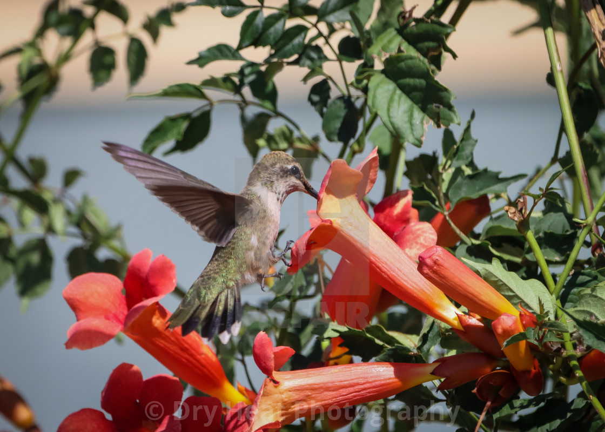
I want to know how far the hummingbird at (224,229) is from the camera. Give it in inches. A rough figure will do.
about 13 inches
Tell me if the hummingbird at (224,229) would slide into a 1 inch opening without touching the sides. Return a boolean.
false
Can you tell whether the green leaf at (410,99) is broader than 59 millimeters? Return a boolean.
false
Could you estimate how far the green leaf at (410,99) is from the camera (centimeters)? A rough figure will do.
about 32 centimeters
